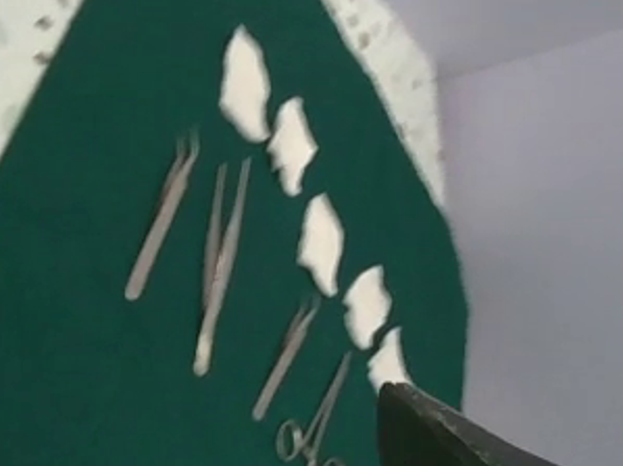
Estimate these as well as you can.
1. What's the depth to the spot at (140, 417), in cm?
40.5 cm.
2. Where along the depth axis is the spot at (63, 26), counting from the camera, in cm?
40.9 cm.
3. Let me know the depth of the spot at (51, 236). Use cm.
37.0 cm.
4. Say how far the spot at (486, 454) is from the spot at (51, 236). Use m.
0.298 m.
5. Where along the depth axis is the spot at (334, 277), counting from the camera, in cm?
64.3 cm.
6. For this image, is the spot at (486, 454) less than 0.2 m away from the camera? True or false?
True.
